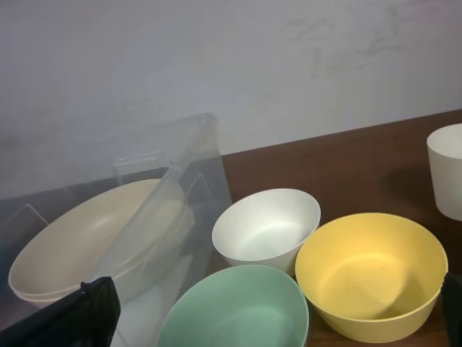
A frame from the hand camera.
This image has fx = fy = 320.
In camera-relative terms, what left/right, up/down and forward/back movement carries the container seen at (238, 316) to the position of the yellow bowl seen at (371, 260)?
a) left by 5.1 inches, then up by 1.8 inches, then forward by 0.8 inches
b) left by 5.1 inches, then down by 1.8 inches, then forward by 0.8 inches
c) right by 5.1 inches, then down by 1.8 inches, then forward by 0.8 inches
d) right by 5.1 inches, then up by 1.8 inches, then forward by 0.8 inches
d) right by 5.1 inches, then up by 1.8 inches, then forward by 0.8 inches
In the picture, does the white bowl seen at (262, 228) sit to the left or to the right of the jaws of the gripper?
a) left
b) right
a) left
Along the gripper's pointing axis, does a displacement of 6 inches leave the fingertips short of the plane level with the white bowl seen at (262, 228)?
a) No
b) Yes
b) Yes
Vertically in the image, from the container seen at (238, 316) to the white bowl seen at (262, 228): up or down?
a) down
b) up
b) up
